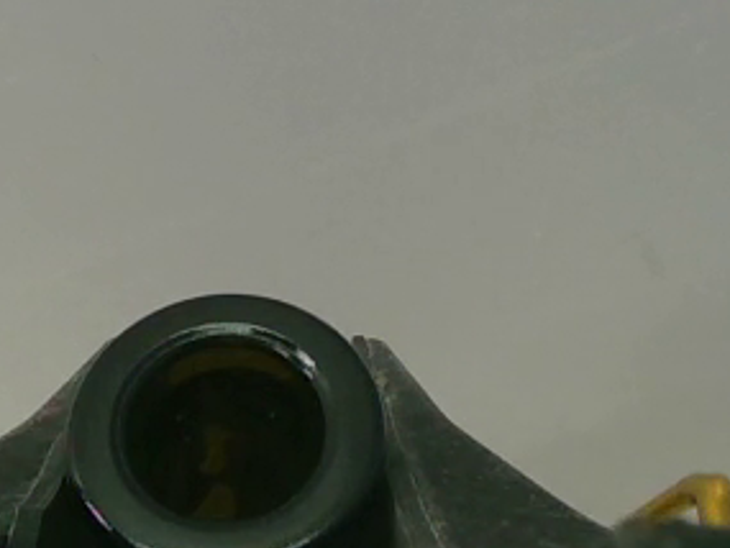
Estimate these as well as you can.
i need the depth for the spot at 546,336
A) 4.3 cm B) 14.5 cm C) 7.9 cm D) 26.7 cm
D)
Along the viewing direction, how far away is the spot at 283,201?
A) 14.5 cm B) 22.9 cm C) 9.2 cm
B)
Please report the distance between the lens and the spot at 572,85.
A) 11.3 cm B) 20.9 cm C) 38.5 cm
B)
